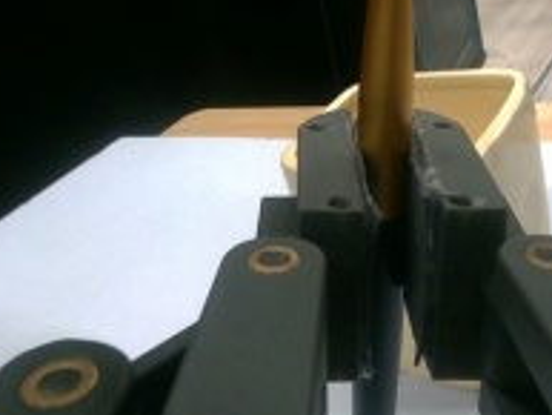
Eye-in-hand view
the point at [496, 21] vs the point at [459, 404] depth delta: 234.9 centimetres
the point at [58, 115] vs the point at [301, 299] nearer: the point at [301, 299]
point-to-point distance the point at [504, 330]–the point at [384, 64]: 4.4 centimetres
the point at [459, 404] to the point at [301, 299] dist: 21.0 centimetres
